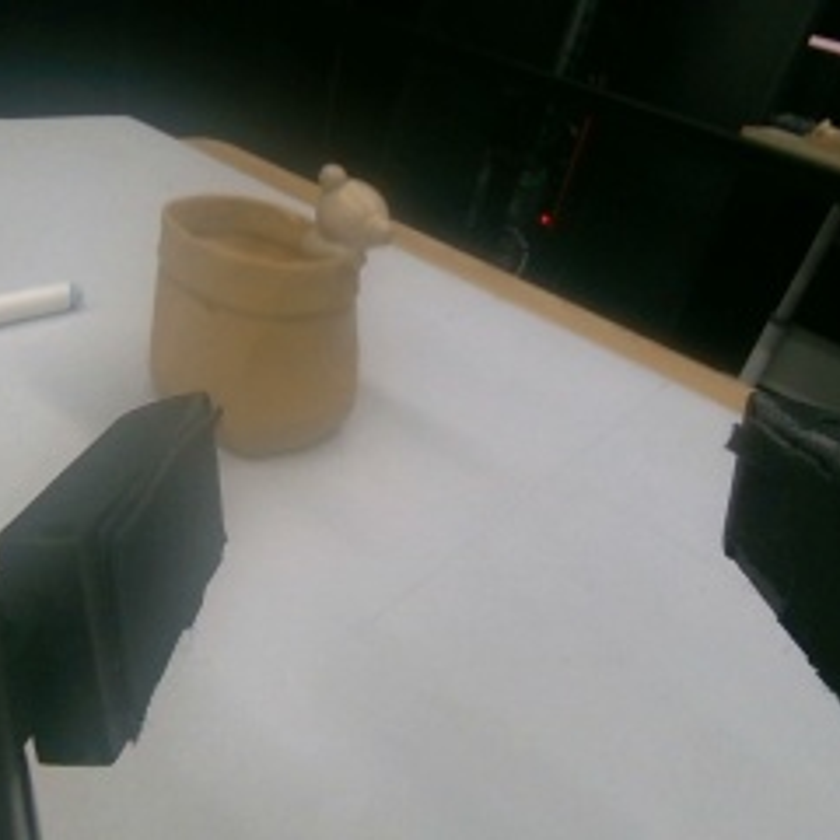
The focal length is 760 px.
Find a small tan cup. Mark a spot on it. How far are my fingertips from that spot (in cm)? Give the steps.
Where the fingertips would meet: pixel (475, 478), depth ≈ 11.2 cm
Small tan cup: pixel (253, 323), depth ≈ 26.3 cm
Forward = object depth - fingertip depth = 26.3 - 11.2 = 15.1 cm
Right of the fingertips ≈ -6.4 cm
Down from the fingertips ≈ -4.2 cm
Distance = sqrt(forward^2 + right^2 + down^2) = sqrt(15.1^2 + (-6.4)^2 + (-4.2)^2) = 16.9 cm
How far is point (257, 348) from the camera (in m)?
0.267
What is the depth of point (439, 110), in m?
1.522
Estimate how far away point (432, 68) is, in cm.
144.4
